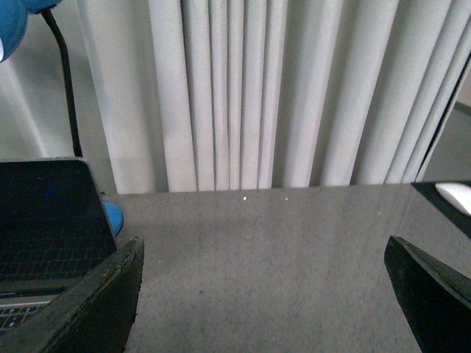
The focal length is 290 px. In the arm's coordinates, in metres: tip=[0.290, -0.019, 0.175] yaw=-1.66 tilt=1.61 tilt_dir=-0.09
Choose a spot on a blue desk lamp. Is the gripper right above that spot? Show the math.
Blue desk lamp: at (15, 11)
Where the gripper would land: below the picture
Gap right in the picture: about -0.238 m
Gap up in the picture: about 0.270 m
Picture right, in the arm's axes = (cos(yaw), sin(yaw)) = (cos(-1.66), sin(-1.66)) = (-0.089, -0.996)
Picture up, in the arm's axes = (-sin(yaw), cos(yaw)) = (0.996, -0.089)
Move = gap right * picture right + gap up * picture up = -0.238 * (-0.089, -0.996) + 0.270 * (0.996, -0.089) = (0.290, 0.213) m
Goal = tip + move = (0.290, -0.019) + (0.290, 0.213) = (0.580, 0.194) m
Length of the move = sqrt(0.290^2 + 0.213^2) = 0.360 m
Lined up (within 0.02 m)? 0.360 >= 0.02, so no
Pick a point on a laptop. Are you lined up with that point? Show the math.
Laptop: at (56, 251)
Where the gripper would land: below the picture
Gap right in the picture: about -0.221 m
Gap up in the picture: about 0.181 m
Picture right, in the arm's axes = (cos(yaw), sin(yaw)) = (cos(-1.66), sin(-1.66)) = (-0.089, -0.996)
Picture up, in the arm's axes = (-sin(yaw), cos(yaw)) = (0.996, -0.089)
Move = gap right * picture right + gap up * picture up = -0.221 * (-0.089, -0.996) + 0.181 * (0.996, -0.089) = (0.200, 0.204) m
Goal = tip + move = (0.290, -0.019) + (0.200, 0.204) = (0.490, 0.185) m
Length of the move = sqrt(0.200^2 + 0.204^2) = 0.286 m
Lined up (within 0.02 m)? 0.286 >= 0.02, so no
